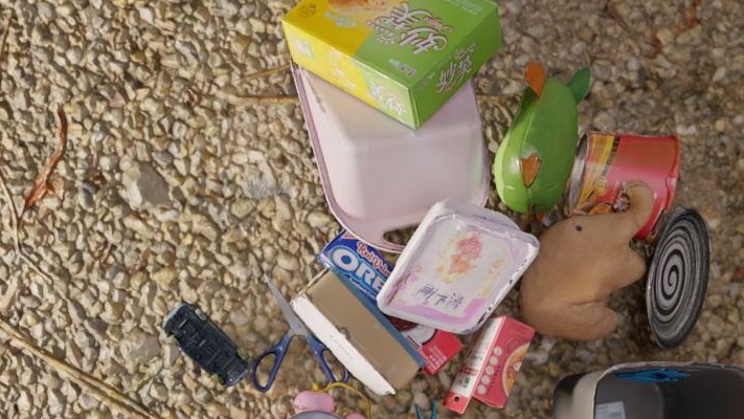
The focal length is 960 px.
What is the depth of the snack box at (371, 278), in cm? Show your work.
Edges: (333, 239), (448, 362)
Actual size ≈ 20.9 cm
Size in the image = √((448 - 333)² + (362 - 239)²) = 168 px
Depth = focal length · actual size / size in the image = 960 · 20.9 / 168 = 119.4 cm
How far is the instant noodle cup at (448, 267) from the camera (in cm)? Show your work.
Edges: (498, 212), (419, 324)
Actual size ≈ 15.9 cm
Size in the image = √((498 - 419)² + (324 - 212)²) = 137 px
Depth = focal length · actual size / size in the image = 960 · 15.9 / 137 = 111.4 cm
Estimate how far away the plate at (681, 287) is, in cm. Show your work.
Edges: (688, 208), (665, 349)
Actual size ≈ 17.8 cm
Size in the image = √((688 - 665)² + (349 - 208)²) = 143 px
Depth = focal length · actual size / size in the image = 960 · 17.8 / 143 = 119.5 cm
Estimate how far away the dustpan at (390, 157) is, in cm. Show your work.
Edges: (313, 152), (487, 152)
Actual size ≈ 21.4 cm
Size in the image = 487 - 313 = 174 px
Depth = focal length · actual size / size in the image = 960 · 21.4 / 174 = 118.1 cm
